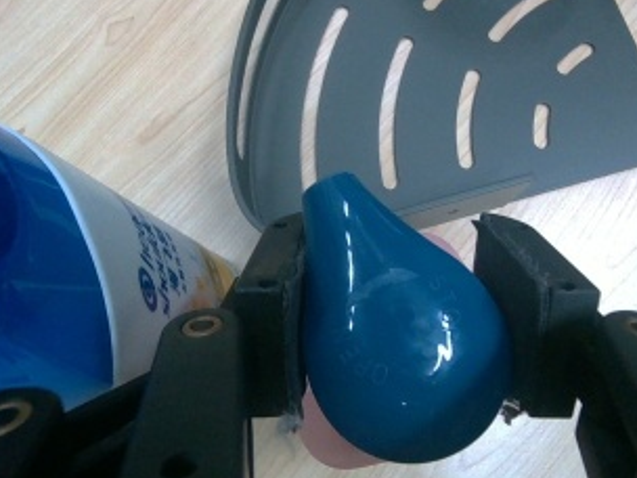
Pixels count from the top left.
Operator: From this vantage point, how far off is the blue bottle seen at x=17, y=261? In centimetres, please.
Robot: 7.1
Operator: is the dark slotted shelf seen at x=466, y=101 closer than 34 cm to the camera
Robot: yep
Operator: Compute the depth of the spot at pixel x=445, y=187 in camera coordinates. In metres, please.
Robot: 0.222
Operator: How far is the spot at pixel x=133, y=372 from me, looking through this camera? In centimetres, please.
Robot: 9.4
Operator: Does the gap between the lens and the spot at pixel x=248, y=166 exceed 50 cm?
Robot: nope
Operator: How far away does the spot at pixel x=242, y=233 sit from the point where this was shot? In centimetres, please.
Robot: 22.9
